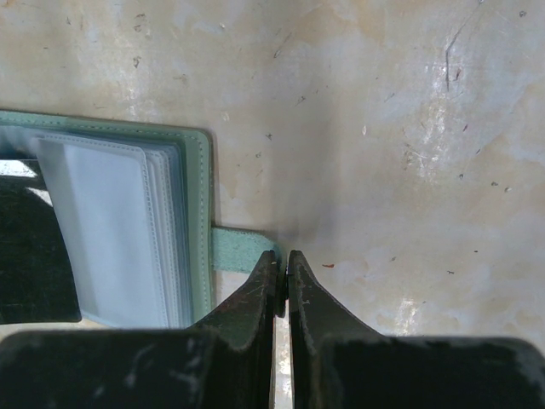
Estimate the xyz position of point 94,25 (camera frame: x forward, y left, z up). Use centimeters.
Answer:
(13.4, 6.3, 6.4)

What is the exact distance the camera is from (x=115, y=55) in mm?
137

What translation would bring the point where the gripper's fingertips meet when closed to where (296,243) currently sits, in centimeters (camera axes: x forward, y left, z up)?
(0.8, -0.5, 0.5)

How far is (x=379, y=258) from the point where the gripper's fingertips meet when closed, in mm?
40

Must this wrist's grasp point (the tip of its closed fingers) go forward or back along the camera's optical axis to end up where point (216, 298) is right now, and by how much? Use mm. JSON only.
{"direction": "forward", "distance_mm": 28}

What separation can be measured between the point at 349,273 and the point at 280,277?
0.051 metres

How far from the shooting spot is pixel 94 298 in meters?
0.177

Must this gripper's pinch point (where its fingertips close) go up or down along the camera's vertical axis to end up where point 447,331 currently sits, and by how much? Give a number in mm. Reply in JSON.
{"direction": "down", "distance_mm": 36}

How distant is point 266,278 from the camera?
110 millimetres

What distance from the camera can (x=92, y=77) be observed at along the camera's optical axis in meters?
0.142

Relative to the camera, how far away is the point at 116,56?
13.7 centimetres

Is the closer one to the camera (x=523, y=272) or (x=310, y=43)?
(x=310, y=43)

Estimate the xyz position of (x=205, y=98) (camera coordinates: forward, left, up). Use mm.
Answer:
(138, 24, 39)

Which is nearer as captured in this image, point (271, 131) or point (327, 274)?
point (271, 131)

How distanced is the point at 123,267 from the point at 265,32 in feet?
0.366

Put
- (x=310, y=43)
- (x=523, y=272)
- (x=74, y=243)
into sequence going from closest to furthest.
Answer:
(x=310, y=43), (x=523, y=272), (x=74, y=243)

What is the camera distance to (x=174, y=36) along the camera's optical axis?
131 mm

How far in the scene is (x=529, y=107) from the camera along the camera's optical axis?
120 mm

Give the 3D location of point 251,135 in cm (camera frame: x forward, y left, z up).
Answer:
(14.0, 0.8, 2.6)

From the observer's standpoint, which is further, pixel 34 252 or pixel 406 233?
pixel 34 252

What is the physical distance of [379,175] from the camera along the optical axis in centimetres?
13.8

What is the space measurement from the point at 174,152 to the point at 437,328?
0.450ft

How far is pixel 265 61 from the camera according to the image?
0.129m

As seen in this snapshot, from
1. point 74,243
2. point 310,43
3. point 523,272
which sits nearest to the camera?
point 310,43

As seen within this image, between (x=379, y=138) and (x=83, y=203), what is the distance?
119 mm

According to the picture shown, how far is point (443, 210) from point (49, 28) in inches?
6.34

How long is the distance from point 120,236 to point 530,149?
16.0cm
